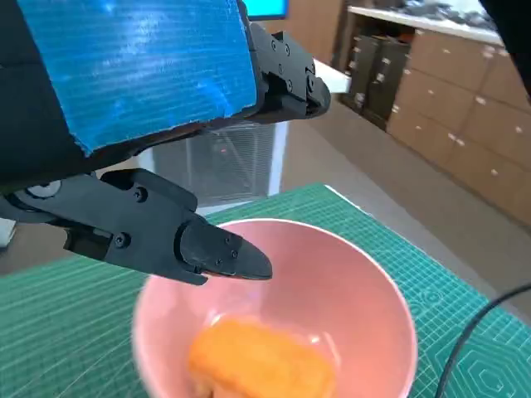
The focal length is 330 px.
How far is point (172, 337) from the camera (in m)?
0.236
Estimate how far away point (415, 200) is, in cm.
187.4
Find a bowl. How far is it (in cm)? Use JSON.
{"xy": [365, 299], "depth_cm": 27.2}
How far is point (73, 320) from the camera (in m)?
0.310
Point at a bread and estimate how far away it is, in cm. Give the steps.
Pixel: (261, 361)
Endpoints: (187, 357), (328, 357)
Size in pixels = 328 - 187 = 141 px
Actual size ≈ 10.9 cm
Depth = focal length · actual size / size in pixels = 330 · 10.9 / 141 = 25.5 cm
